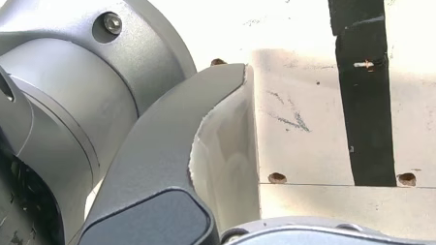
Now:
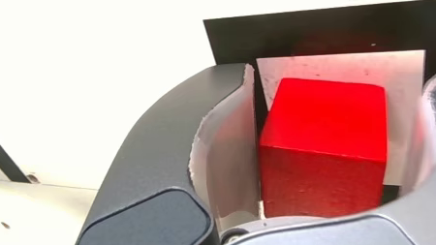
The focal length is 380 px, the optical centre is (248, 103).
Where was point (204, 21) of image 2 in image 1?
out of view
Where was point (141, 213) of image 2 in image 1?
on the gripper
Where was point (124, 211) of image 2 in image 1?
on the gripper
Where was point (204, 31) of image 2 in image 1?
out of view
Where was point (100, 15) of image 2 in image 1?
out of view
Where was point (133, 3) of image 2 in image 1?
out of view
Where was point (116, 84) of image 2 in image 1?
out of view
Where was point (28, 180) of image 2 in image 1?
[393, 182]
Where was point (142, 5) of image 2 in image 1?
out of view
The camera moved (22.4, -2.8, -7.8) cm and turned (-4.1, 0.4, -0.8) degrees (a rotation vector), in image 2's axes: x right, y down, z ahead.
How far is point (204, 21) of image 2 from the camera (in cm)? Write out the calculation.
Same point in image 1: out of view, so can't triangulate
Estimated depth ≈ 14.7 cm
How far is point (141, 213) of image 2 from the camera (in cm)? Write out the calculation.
Same point in image 1: it moves with the camera, so can't triangulate
Estimated depth ≈ 7.0 cm
